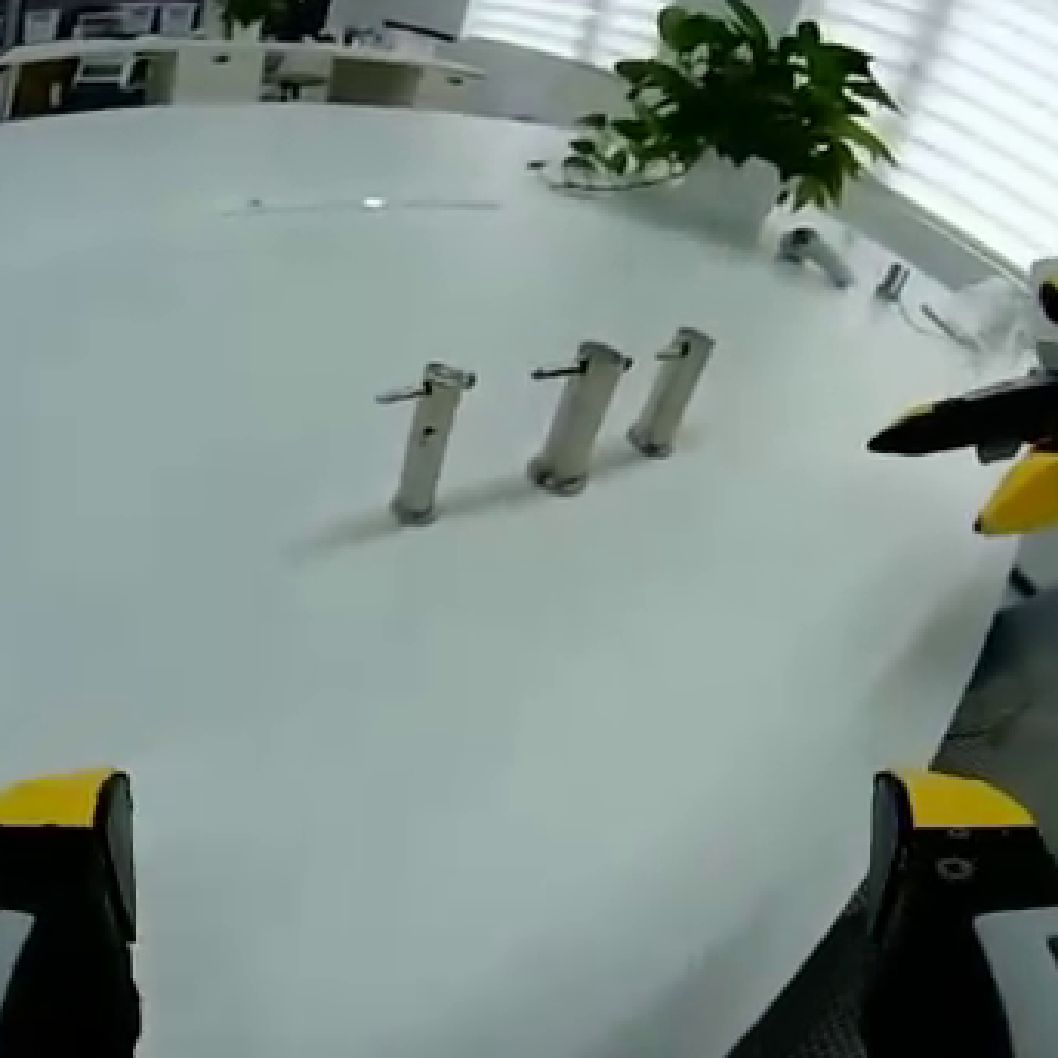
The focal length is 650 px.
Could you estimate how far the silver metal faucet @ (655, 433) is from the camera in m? 0.324 metres
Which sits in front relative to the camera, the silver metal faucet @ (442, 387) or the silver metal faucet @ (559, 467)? the silver metal faucet @ (442, 387)
